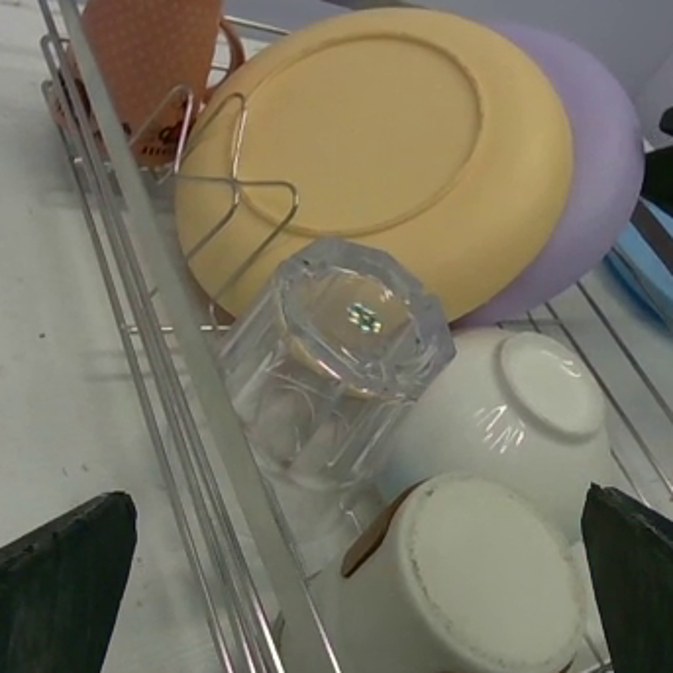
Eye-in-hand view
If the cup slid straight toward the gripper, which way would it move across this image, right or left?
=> Right.
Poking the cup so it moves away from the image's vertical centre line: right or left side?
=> Right.
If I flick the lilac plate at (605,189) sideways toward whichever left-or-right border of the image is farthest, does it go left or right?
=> Left.
